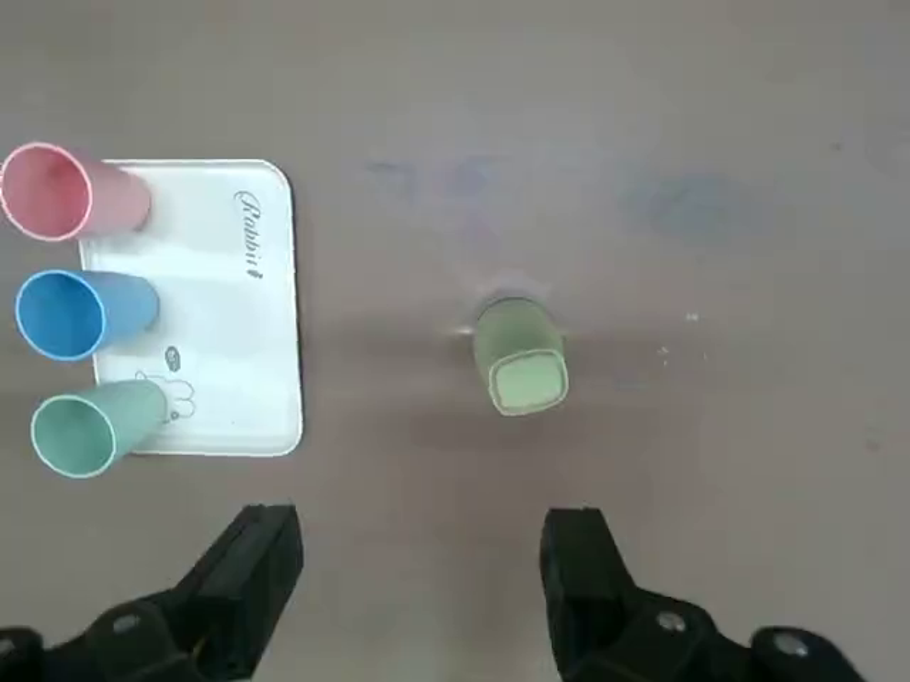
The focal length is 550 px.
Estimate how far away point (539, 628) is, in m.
0.628
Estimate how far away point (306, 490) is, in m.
0.606
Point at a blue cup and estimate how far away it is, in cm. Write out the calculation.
Location: (64, 314)
Edges: (86, 270), (86, 357)
Span in the image = 357 - 270 = 87 px
True span ~ 7.8 cm
Distance from the camera = focal length * true span / span in the image = 550 * 7.8 / 87 = 49.3 cm
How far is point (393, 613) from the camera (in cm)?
63.2
